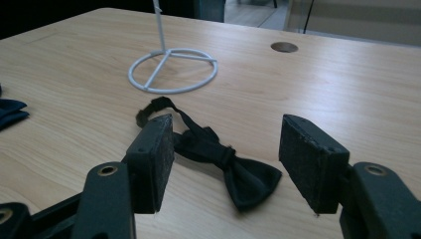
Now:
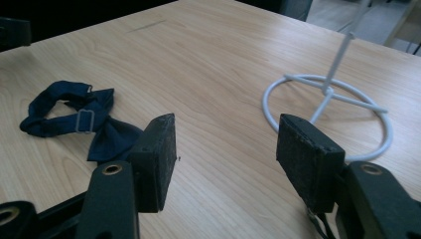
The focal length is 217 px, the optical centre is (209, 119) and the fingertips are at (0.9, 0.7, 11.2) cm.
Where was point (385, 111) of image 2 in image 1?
[215, 60]
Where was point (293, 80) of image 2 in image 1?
[157, 54]
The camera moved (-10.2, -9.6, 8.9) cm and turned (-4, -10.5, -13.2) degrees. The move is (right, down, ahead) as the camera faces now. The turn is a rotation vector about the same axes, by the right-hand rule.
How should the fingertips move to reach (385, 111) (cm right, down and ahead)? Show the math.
Same point in image 1: (215, 60)
Lens distortion: small
Without the rotation = (215, 60) rotated by (4, 10.5, 13.2) degrees = (272, 49)
Disparity in x = 272 - 385 = -113 px
Pixels from centre = 272 - 209 = 63 px
Depth = (focal length * move right - pixels from centre * move ahead) / disparity = (217 * (-10.2) - 63 * 8.9) / (-113) = (-2213.4 - 560.7) / (-113) = -2774.1 / (-113) = 24.5 cm
Right of the camera ~ 20.1 cm
Down from the camera ~ -0.9 cm
From the fingertips = (right, down, depth) - fingertips = (20.1, -0.9, 24.5) - (0.9, 0.7, 11.2) = (19.2, -1.6, 13.3) cm
Between the fingers? no
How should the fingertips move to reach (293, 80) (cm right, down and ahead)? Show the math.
Same point in image 1: (157, 54)
Lens distortion: small
Without the rotation = (157, 54) rotated by (4, 10.5, 13.2) degrees = (214, 33)
Disparity in x = 214 - 293 = -79 px
Pixels from centre = 214 - 209 = 5 px
Depth = (focal length * move right - pixels from centre * move ahead) / disparity = (217 * (-10.2) - 5 * 8.9) / (-79) = (-2213.4 - 44.5) / (-79) = -2257.9 / (-79) = 28.6 cm
Right of the camera = (x - centre x) * depth / focal length = (293 - 209) * 28.6 / 217 = 11.1 cm
Down from the camera = (y - centre y) * depth / focal length = (80 - 119) * 28.6 / 217 = -5.1 cm
From the fingertips = (right, down, depth) - fingertips = (11.1, -5.1, 28.6) - (0.9, 0.7, 11.2) = (10.2, -5.8, 17.4) cm
Between the fingers? no
